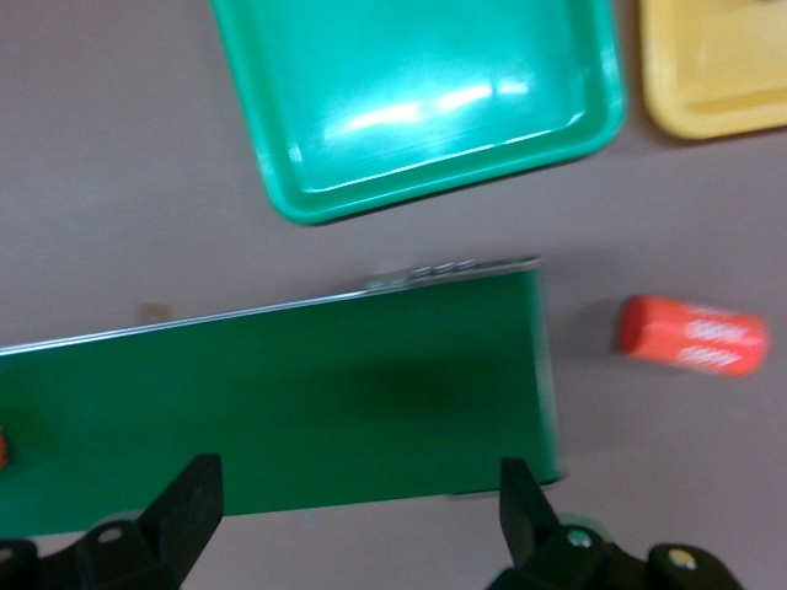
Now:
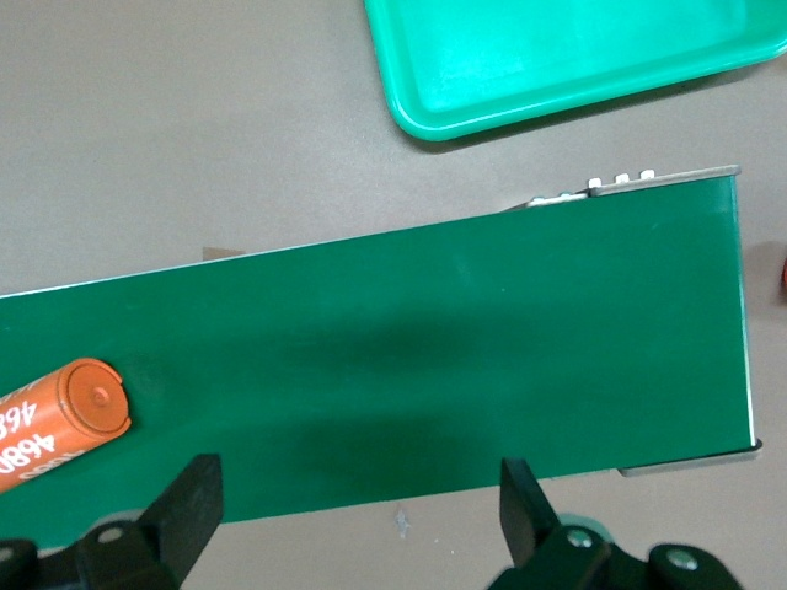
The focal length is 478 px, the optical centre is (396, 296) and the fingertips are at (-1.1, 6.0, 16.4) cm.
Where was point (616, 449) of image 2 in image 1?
[445, 480]
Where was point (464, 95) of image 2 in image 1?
[336, 177]
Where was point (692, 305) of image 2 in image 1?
[503, 373]
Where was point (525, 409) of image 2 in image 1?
[374, 449]
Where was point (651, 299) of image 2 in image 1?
[468, 367]
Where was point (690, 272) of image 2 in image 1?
[500, 347]
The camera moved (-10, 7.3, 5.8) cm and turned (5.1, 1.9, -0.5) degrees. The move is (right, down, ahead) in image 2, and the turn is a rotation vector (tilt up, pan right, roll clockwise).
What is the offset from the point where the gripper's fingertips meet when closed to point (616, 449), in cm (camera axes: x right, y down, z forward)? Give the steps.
Match in image 1: (445, 480)
Lens distortion: small
Without the rotation = (445, 480) rotated by (-5.1, -1.9, 0.5) degrees = (429, 530)
Shift in x = 429 - 616 = -187 px
Pixels from centre = 429 - 396 = 33 px
Depth = (focal length × move right - pixels from centre × move ahead) / shift = (478 × (-10) - 33 × 5.8) / (-187) = (-4780 - 191.4) / (-187) = -4971.4 / (-187) = 26.6 cm
Right of the camera ≈ 12.4 cm
Down from the camera ≈ 8.6 cm
From the fingertips = (right, down, depth) - fingertips = (12.4, 8.6, 26.6) - (-1.1, 6.0, 16.4) = (13.5, 2.6, 10.2) cm
Between the fingers? no
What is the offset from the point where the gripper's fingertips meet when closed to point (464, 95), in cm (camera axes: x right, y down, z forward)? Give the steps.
Match in image 1: (336, 177)
Lens distortion: small
Without the rotation = (336, 177) rotated by (-5.1, -1.9, 0.5) degrees = (322, 220)
Shift in x = 322 - 464 = -142 px
Pixels from centre = 322 - 396 = -74 px
Depth = (focal length × move right - pixels from centre × move ahead) / shift = (478 × (-10) - (-74) × 5.8) / (-142) = (-4780 - (-429.2)) / (-142) = -4350.8 / (-142) = 30.6 cm
Right of the camera = (x - centre x) × depth / focal length = (464 - 396) × 30.6 / 478 = 4.4 cm
Down from the camera = (y - centre y) × depth / focal length = (95 - 296) × 30.6 / 478 = -12.9 cm
From the fingertips = (right, down, depth) - fingertips = (4.4, -12.9, 30.6) - (-1.1, 6.0, 16.4) = (5.5, -18.9, 14.2) cm
Between the fingers? no
